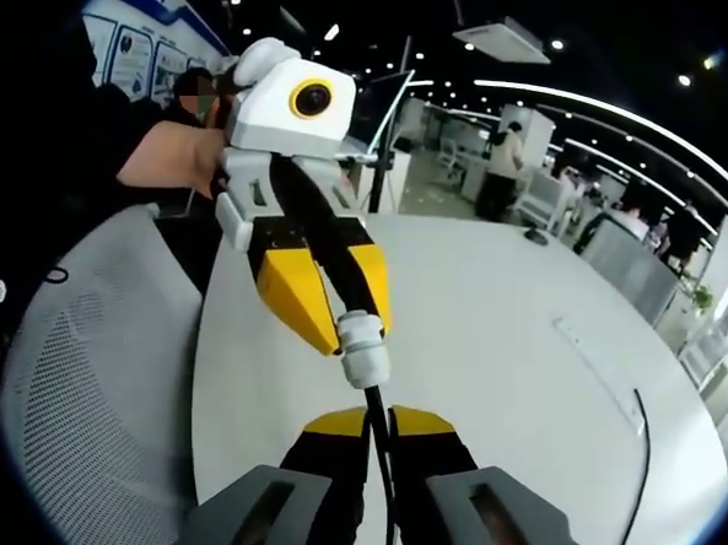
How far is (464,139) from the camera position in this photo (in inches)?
184.05

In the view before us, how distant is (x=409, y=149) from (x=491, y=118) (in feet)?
7.468

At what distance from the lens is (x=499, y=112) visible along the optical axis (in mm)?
4699

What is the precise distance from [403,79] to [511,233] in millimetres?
595

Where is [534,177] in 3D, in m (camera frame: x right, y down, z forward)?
(1.792, -1.026, 2.185)

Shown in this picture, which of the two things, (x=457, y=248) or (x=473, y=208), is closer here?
(x=457, y=248)

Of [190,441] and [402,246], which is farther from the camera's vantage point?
[402,246]

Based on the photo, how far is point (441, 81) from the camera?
4387 millimetres

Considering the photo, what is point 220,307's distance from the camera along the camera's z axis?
0.313 m

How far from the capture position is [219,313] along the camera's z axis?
0.303 metres

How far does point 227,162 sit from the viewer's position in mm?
127

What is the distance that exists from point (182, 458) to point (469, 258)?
23.86 inches

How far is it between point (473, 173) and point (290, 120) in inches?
169.23

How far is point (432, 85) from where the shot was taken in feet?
14.873

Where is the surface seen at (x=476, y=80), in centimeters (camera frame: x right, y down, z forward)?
(236.3, -413.0, 402.7)

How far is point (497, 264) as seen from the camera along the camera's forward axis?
553 mm

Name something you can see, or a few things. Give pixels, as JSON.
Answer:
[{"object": "thin black cable", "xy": [373, 410]}]

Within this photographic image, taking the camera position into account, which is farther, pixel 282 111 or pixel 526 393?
pixel 526 393
